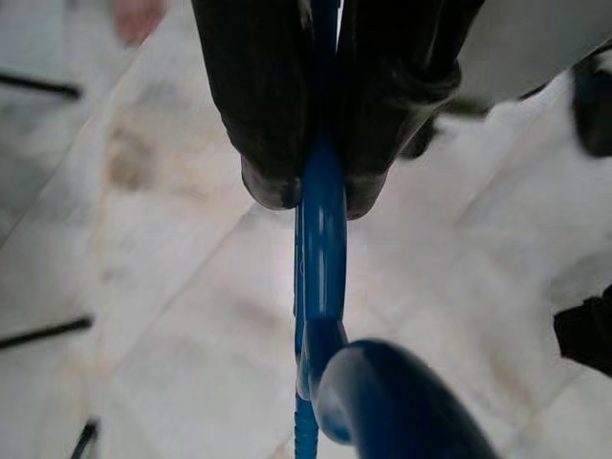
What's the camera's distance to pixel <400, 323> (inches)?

The estimated depth of pixel <400, 323> from the camera is 25.2 inches.

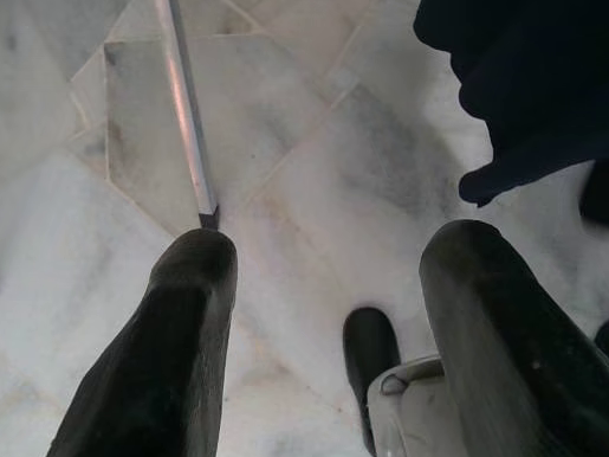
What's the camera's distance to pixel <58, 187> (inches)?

The estimated depth of pixel <58, 187> from the camera is 25.8 inches.

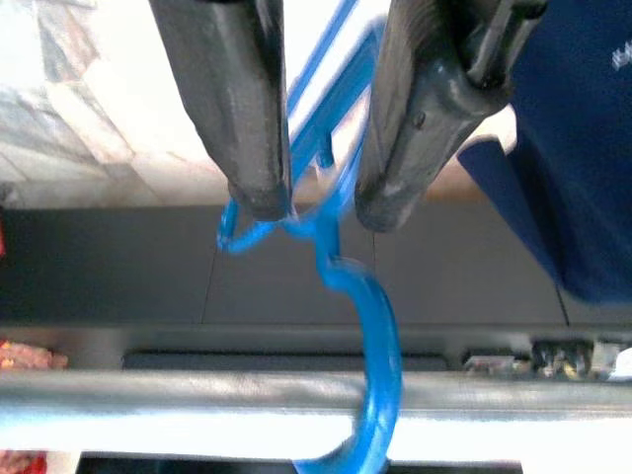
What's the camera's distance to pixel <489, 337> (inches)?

The estimated depth of pixel <489, 337> from the camera is 32.3 inches.

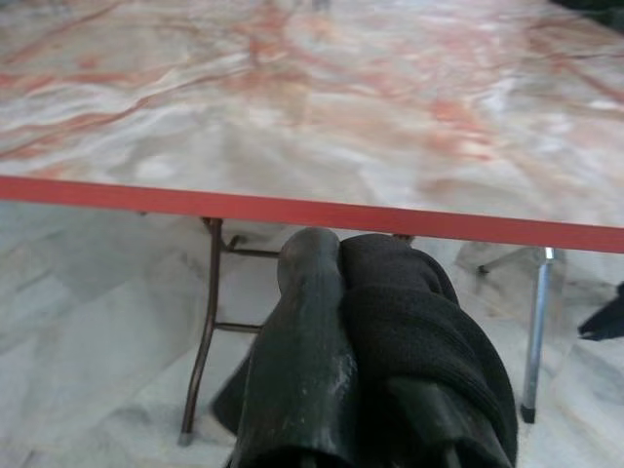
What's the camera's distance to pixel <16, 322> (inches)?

The estimated depth of pixel <16, 322> from the camera is 40.3 inches.

